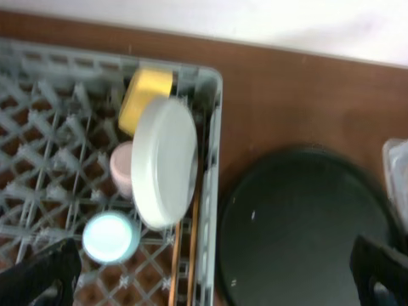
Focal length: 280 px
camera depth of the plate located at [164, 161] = 33.4 centimeters.
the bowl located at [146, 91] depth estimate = 39.4 centimeters.
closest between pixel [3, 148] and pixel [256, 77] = Pixel [3, 148].
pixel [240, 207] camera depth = 48.4 centimeters.
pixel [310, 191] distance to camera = 51.1 centimeters.
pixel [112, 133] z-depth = 48.7 centimeters.
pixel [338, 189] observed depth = 51.8 centimeters.
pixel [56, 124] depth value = 47.9 centimeters.
